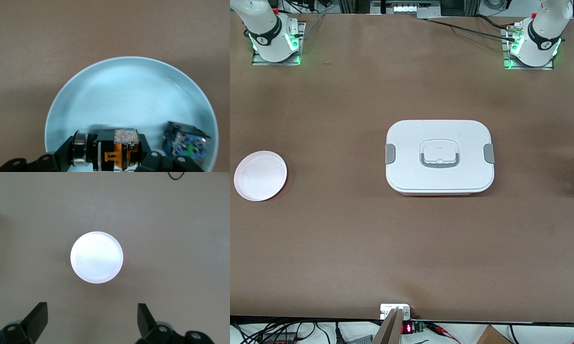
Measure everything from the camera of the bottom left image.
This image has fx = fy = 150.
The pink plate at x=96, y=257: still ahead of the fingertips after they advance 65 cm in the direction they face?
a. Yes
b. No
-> b. No
